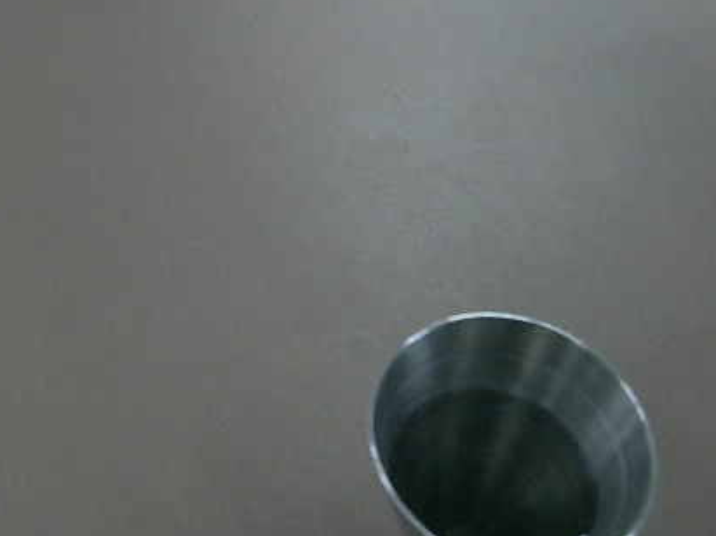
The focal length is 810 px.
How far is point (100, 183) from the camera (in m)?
0.322
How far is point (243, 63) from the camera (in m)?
0.391
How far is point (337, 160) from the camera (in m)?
0.350
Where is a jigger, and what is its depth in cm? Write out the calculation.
Position in the image: (514, 456)
Edge pixels: (387, 493), (642, 407)
Apparent span = sqrt((642 - 387)**2 + (493 - 407)**2) = 269 px
Real span ~ 5.0 cm
Depth = focal length * real span / apparent span = 810 * 5.0 / 269 = 15.1 cm
